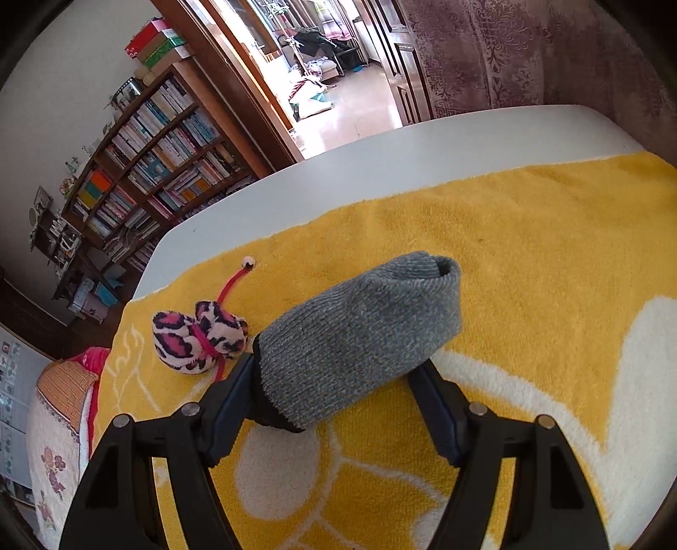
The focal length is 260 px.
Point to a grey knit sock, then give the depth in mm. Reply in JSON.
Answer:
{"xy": [359, 334], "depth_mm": 97}

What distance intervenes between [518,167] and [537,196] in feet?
0.135

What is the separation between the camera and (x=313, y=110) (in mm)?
2374

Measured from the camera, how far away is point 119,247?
5.222ft

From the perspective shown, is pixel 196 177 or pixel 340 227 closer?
pixel 340 227

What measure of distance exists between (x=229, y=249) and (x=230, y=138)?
120.5 cm

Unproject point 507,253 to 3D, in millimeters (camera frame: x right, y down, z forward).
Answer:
(104, -21, 129)

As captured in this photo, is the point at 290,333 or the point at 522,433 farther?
the point at 290,333

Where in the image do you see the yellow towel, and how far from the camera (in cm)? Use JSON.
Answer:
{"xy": [528, 237], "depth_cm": 12.7}

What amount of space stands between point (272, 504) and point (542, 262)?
207mm

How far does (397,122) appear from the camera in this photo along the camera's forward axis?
1657 millimetres

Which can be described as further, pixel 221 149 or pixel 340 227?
pixel 221 149

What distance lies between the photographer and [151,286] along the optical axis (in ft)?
1.022

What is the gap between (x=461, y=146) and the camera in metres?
0.202

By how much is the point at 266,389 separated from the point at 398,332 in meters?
0.059

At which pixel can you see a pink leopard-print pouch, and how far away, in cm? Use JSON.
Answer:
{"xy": [199, 338], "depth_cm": 14.7}

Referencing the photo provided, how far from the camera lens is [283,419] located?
0.101 metres

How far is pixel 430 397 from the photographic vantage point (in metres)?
0.086

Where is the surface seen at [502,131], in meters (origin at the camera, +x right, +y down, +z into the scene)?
(0.179, -0.167, 0.193)

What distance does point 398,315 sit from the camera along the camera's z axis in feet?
0.309
